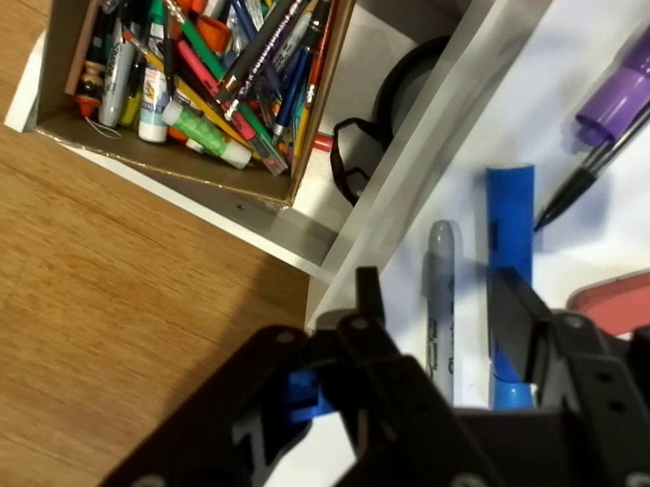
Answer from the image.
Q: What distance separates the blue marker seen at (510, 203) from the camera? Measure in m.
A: 0.186 m
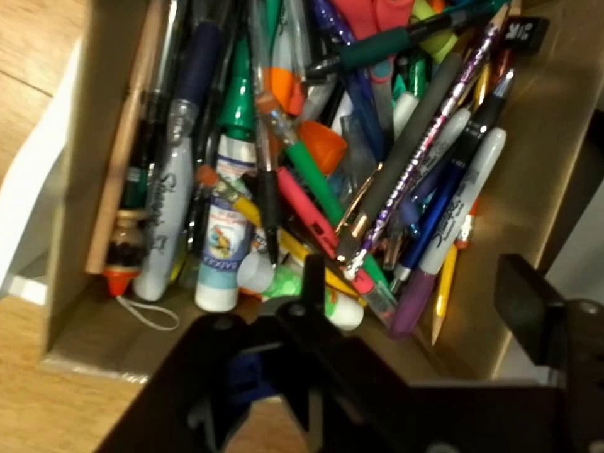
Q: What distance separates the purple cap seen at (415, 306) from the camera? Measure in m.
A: 0.272 m
